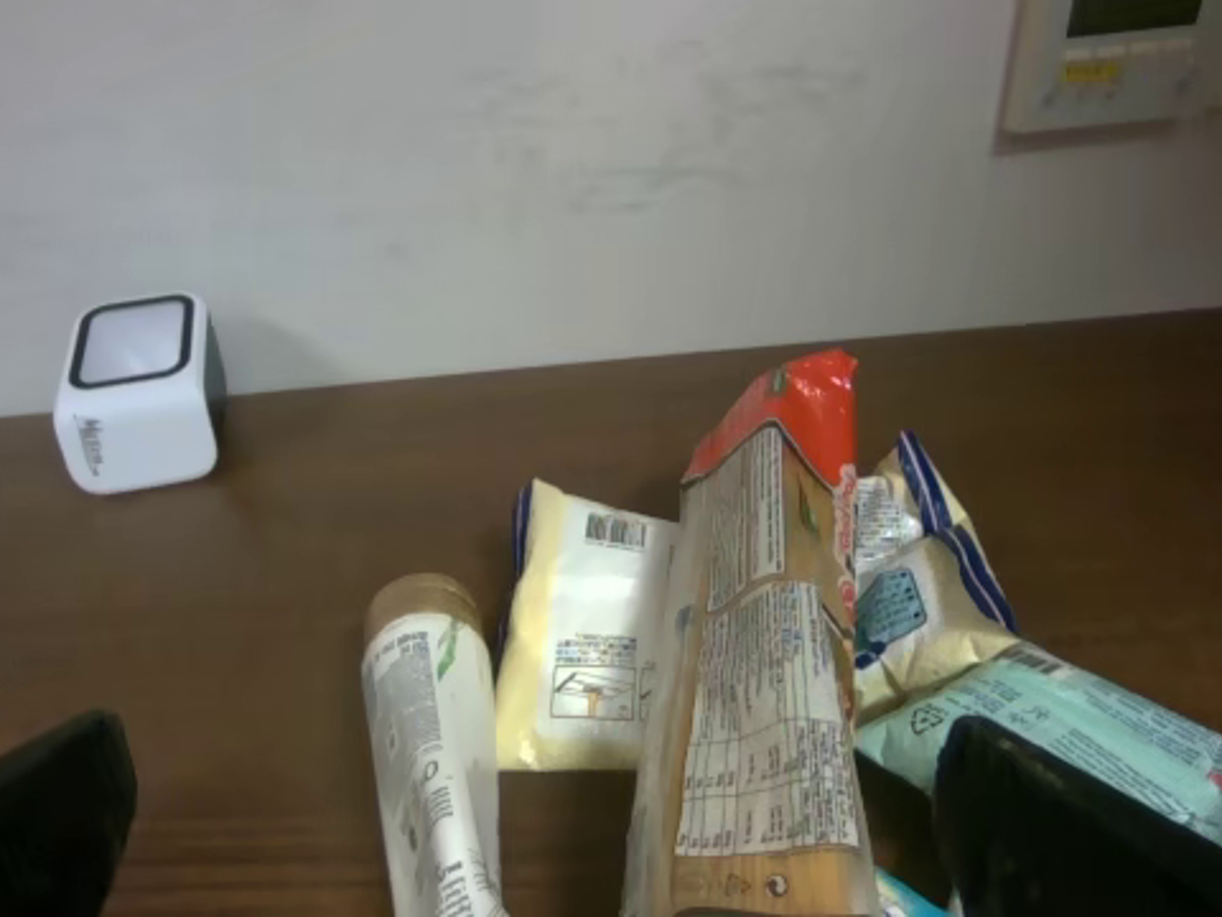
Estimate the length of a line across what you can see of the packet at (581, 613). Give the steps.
True size ≈ 10.9 cm
Endpoints: (557, 766), (599, 505)
Size in the image = √((599 − 557)² + (766 − 505)²) = 264 px
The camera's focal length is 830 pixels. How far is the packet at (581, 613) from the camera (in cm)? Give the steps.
Distance = focal length × true size / size in the image = 830 × 10.9 / 264 = 34.3 cm
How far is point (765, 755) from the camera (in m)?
0.211
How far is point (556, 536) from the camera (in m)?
0.346
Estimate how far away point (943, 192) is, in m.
0.577
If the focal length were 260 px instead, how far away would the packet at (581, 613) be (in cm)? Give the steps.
Distance = focal length × true size / size in the image = 260 × 10.9 / 264 = 10.7 cm
